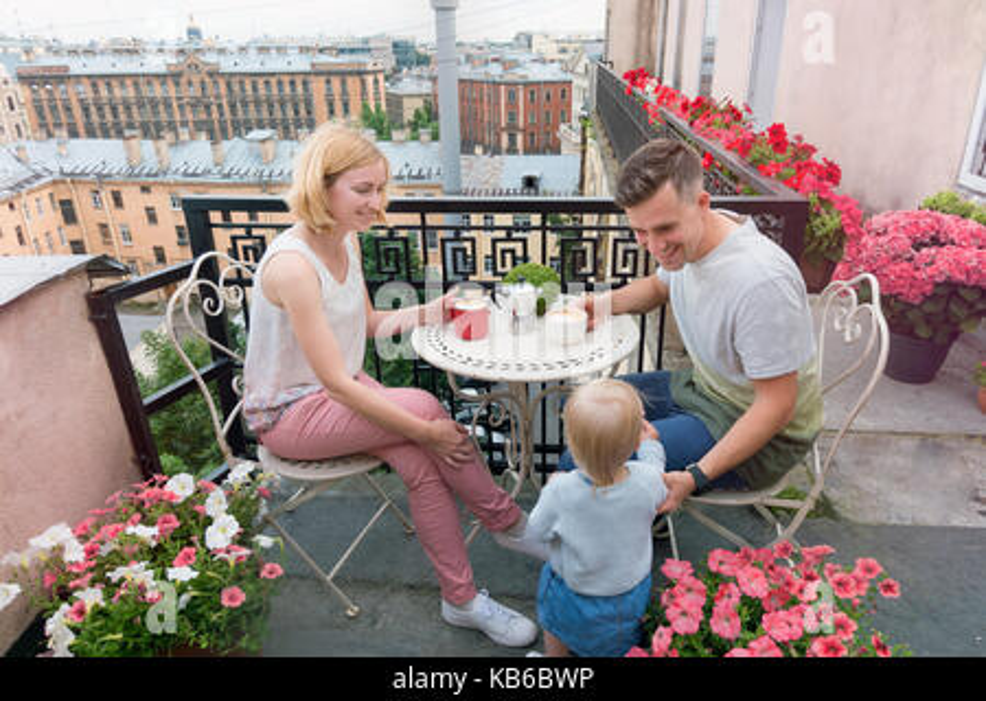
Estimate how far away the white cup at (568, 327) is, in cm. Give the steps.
Edges: (544, 327), (586, 327)
Real span ≈ 14.5 cm
Span in the image = 586 − 544 = 42 px
Focal length ≈ 620 px
Depth = focal length × real span / span in the image = 620 × 14.5 / 42 = 214.0 cm
